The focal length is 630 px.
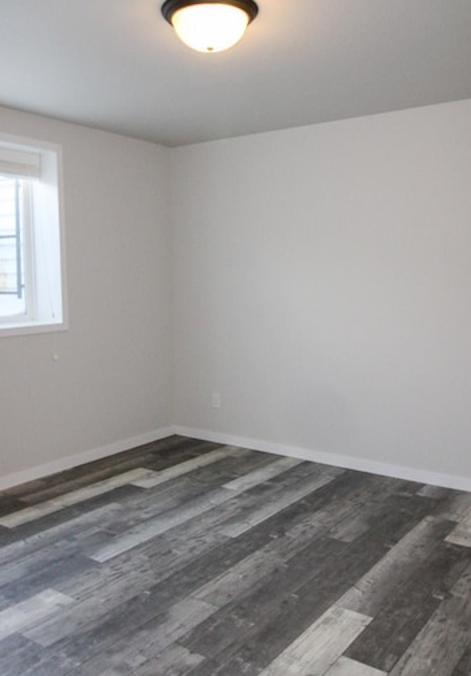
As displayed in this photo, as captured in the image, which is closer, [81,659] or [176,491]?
[81,659]

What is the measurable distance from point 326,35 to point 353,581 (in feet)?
7.76

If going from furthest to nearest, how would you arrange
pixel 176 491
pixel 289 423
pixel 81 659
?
1. pixel 289 423
2. pixel 176 491
3. pixel 81 659

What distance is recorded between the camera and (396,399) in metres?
4.18

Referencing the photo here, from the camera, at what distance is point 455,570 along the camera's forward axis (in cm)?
284

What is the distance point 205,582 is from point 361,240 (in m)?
2.51

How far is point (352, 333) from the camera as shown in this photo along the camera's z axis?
434 centimetres

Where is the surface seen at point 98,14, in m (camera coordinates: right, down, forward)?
(-0.52, -1.23, 2.52)

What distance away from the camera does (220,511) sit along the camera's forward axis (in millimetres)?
3583

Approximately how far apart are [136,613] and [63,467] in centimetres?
208

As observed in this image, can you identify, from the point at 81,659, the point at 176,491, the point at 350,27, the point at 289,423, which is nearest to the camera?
the point at 81,659

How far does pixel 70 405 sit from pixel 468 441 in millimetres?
2709

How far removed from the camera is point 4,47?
2.88 metres

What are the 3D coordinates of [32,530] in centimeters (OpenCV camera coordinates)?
(-110, 106, 333)

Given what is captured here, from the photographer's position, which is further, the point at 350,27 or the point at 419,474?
the point at 419,474

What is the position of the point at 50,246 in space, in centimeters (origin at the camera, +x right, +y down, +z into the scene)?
(-126, -61, 432)

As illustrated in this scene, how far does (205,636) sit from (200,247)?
10.9 feet

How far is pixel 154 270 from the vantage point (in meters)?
5.09

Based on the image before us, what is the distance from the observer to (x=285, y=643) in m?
2.26

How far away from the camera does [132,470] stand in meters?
4.37

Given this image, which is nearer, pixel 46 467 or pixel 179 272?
pixel 46 467

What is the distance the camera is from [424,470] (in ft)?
13.4

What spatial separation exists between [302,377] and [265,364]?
34cm
